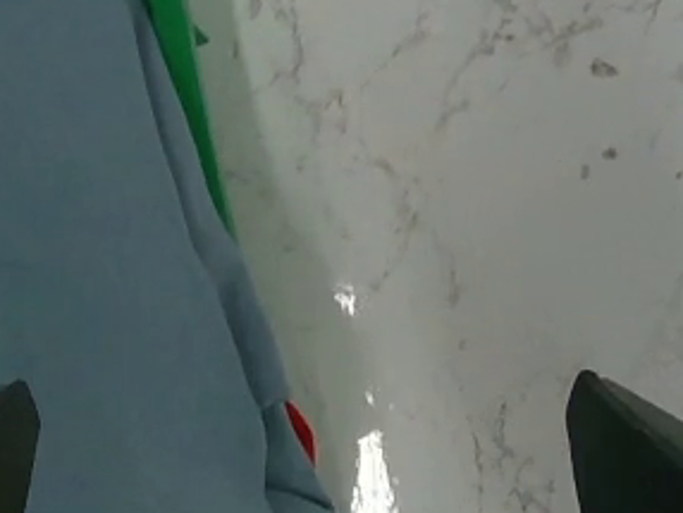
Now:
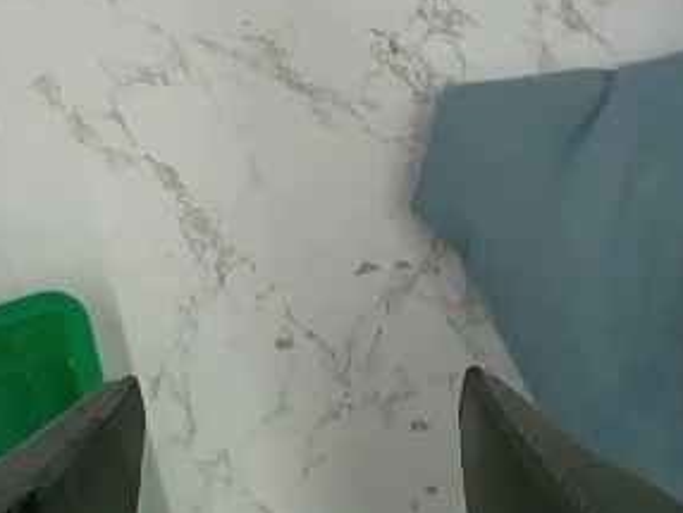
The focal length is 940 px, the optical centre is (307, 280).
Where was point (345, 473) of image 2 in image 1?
[495, 126]
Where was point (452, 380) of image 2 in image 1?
[655, 8]
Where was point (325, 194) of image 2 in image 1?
out of view
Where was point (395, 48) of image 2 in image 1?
out of view
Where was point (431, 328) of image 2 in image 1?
out of view
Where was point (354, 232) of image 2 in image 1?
out of view
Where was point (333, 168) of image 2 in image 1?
out of view
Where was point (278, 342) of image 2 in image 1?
out of view
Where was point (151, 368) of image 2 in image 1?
out of view
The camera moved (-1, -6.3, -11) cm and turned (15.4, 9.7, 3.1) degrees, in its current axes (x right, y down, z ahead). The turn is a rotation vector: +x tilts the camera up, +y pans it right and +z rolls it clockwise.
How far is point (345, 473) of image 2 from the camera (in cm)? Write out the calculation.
In image 1: (495, 126)
Lens distortion: small
With the camera's turn undone = (495, 126) rotated by (-15.4, -9.7, -3.1) degrees = (330, 376)
Parallax in y = 376 - 473 = -97 px
Pixels from centre = 376 - 280 = 96 px
Depth = (focal length * move down - pixels from centre * move ahead) / parallax = (940 * (-6.3) - 96 * (-11)) / (-97) = (-5922 - (-1056)) / (-97) = -4866 / (-97) = 50.2 cm
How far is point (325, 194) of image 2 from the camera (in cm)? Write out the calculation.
In image 1: out of view, so can't triangulate
Depth ≈ 53.6 cm
